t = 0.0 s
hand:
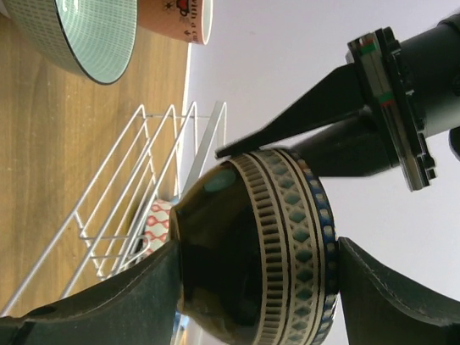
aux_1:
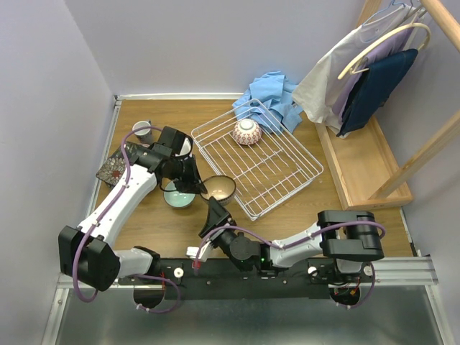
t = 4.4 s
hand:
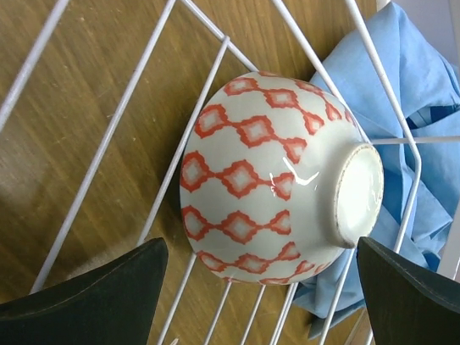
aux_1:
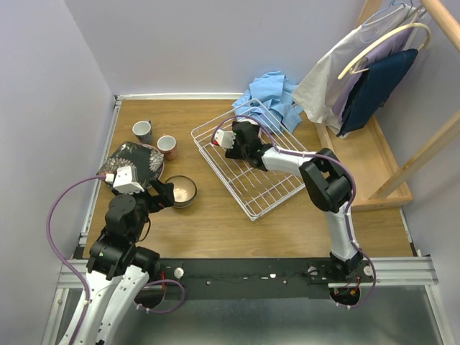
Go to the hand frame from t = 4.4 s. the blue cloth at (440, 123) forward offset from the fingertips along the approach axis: 12 centimetres
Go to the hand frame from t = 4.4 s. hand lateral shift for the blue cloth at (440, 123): right: 13 centimetres
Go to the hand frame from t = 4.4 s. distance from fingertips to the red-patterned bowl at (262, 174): 3 centimetres
